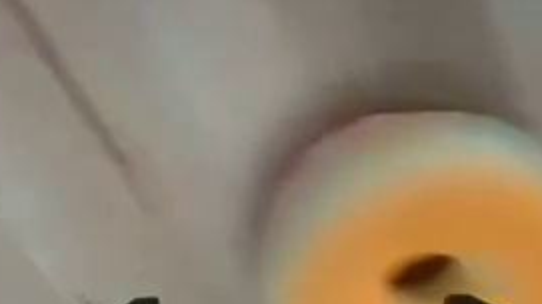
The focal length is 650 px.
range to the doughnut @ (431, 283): 156 mm
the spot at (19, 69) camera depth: 153 mm
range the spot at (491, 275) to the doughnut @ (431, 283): 14 mm
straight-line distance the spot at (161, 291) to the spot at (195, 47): 71 mm
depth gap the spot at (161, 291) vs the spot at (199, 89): 24 mm
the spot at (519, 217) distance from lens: 147 mm
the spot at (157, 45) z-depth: 153 mm
